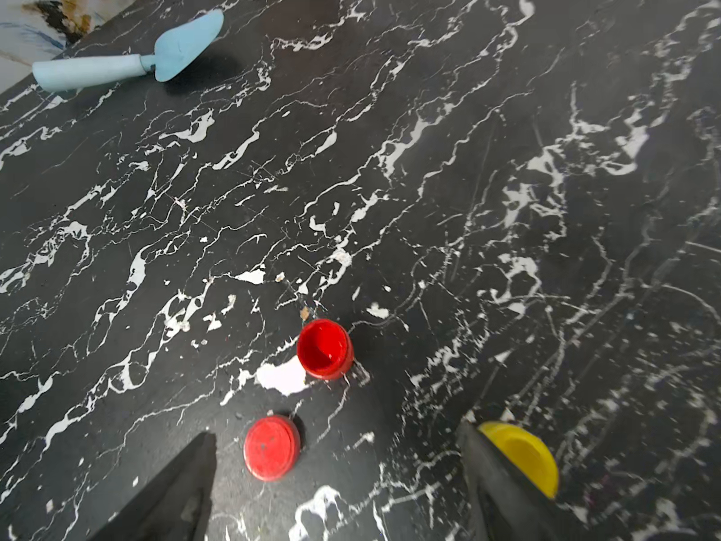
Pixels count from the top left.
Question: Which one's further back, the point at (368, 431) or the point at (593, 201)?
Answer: The point at (593, 201).

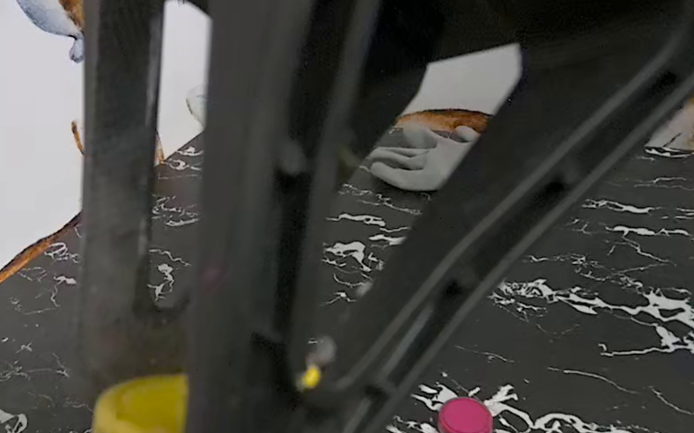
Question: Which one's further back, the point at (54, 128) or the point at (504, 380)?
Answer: The point at (54, 128).

